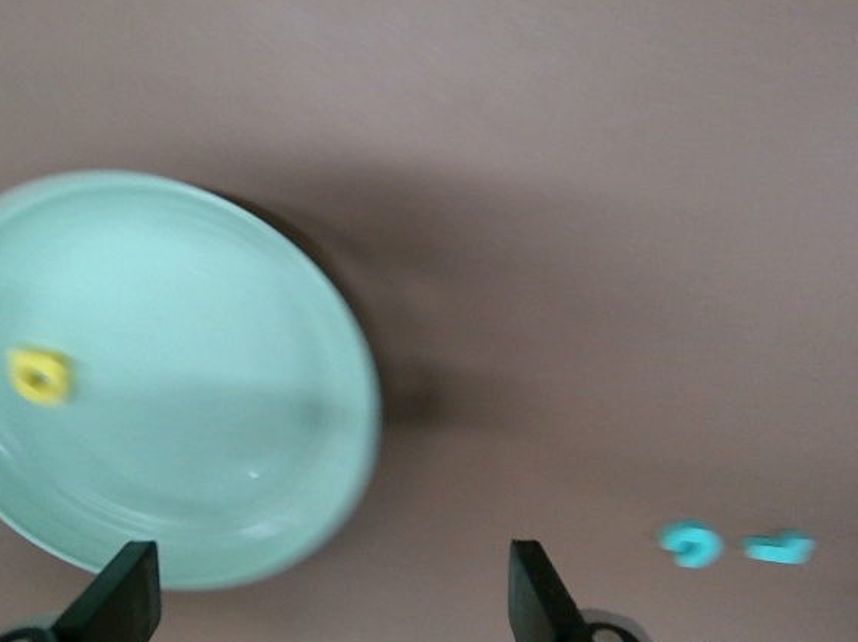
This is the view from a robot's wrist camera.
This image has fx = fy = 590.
(1) Would the gripper have to move left or right to meet the green plate at (184, 308)?
Solution: Left.
(2) camera view, up or down, to get the fingers pointed at the green plate at (184, 308)
Solution: Up.
(3) In the approach direction, what's the distance between the fingertips and the green plate at (184, 308)? Measure in cm.
Solution: 10.7 cm.
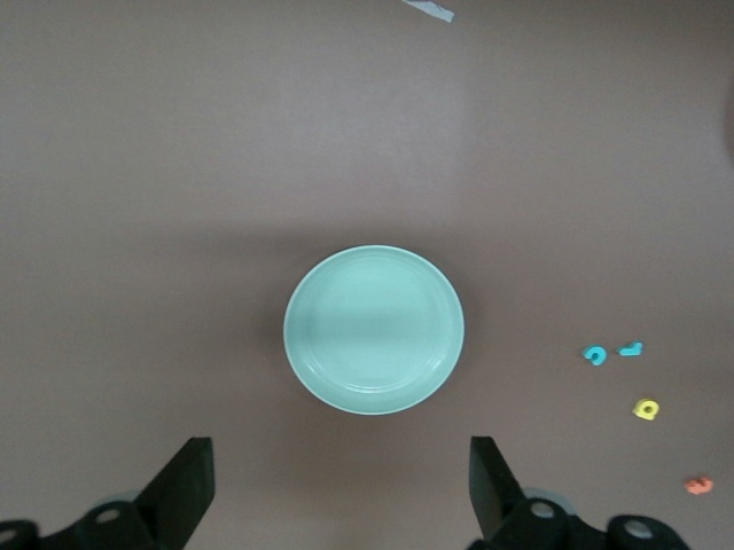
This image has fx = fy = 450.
(4) Would the gripper have to move left or right to meet the green plate at (375, 329)?
Solution: Right.
(5) In the approach direction, what's the distance between the fingertips and the green plate at (375, 329)? Measure in cm.
Solution: 34.8 cm.
